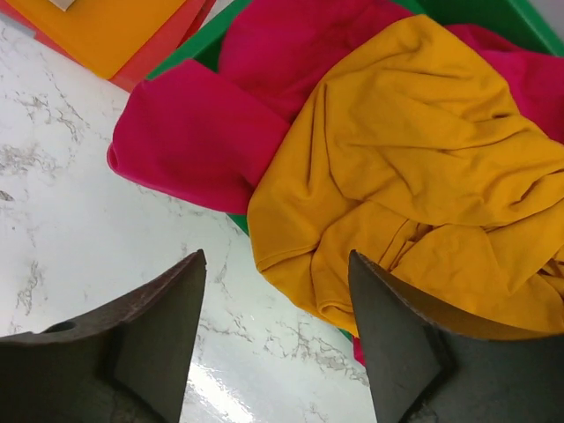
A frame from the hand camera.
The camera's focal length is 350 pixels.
- How much farther off is pixel column 88, row 259 than the spot at column 423, row 194? Report lengths in centimeters. Reply in plain English.
- The depth of pixel column 88, row 259 exceeds that of the spot at column 423, row 194 by 4.6 centimetres.
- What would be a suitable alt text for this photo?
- A black two-fingered gripper above crumpled mustard and deep pink cloth on a white marbled surface.
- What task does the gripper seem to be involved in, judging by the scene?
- handling cloth items
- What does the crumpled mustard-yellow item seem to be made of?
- It seems to be made of soft fabric.
- Guess how far pixel column 557, row 279 is from the lens. Report lengths in centimeters. Reply in plain English.
- In this image, the depth of pixel column 557, row 279 is roughly 23.6 centimetres.
- Tell me the distance from the viewpoint to pixel column 378, row 120. Report lengths in centimeters. Reply in plain English.
- The camera's distance to pixel column 378, row 120 comes out to 20.2 centimetres.
